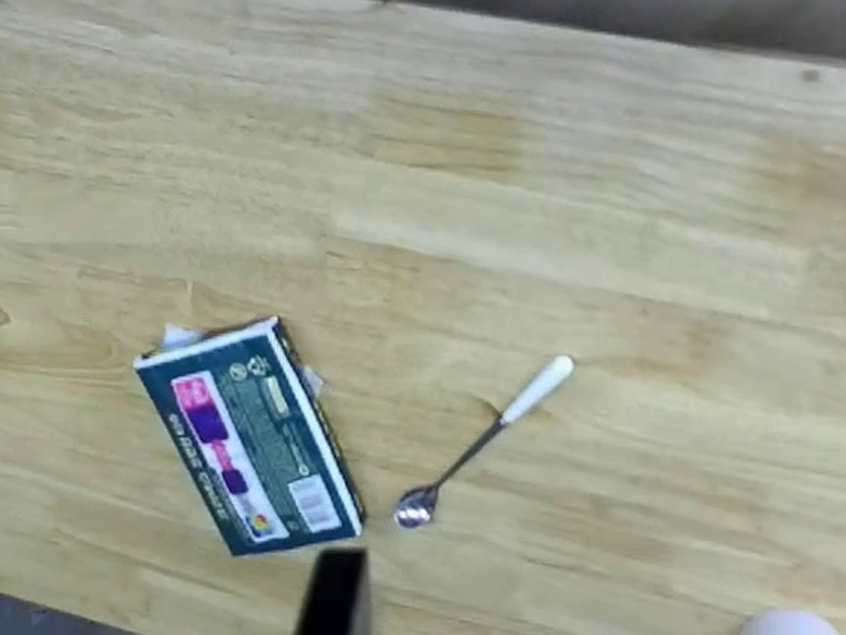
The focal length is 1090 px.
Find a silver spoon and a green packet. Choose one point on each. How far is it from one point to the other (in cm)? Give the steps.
Silver spoon: at (417, 504), depth ≈ 74.2 cm
Green packet: at (225, 385), depth ≈ 71.9 cm
Difference across the image ≈ 14.9 cm
Depth difference = 74.2 - 71.9 = 2.3 cm
Distance = sqrt(difference across the image^2 + depth difference^2) = sqrt(14.9^2 + 2.3^2) = 15.1 cm
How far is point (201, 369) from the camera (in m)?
0.719
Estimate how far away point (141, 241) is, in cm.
72.0
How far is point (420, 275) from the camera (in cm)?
66.9
